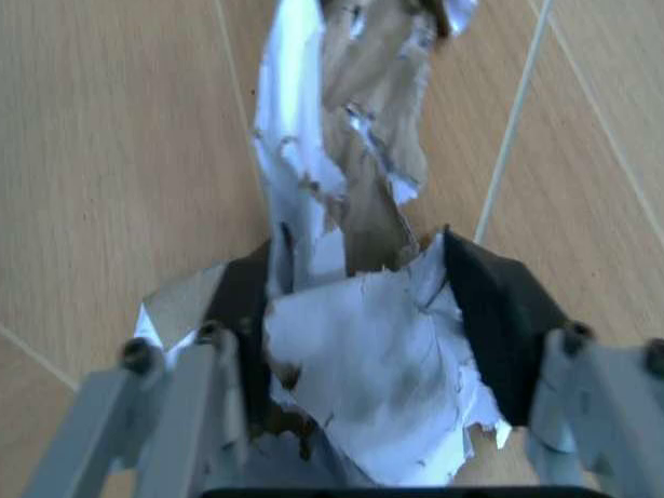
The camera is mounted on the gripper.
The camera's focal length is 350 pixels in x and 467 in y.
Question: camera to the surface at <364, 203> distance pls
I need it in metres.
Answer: 0.134

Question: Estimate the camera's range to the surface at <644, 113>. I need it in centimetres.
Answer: 15.6

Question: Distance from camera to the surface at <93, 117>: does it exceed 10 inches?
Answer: No.

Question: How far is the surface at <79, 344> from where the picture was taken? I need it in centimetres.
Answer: 14.4

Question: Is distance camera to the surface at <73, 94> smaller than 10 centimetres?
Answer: No.

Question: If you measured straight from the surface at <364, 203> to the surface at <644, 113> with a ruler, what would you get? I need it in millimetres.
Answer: 135

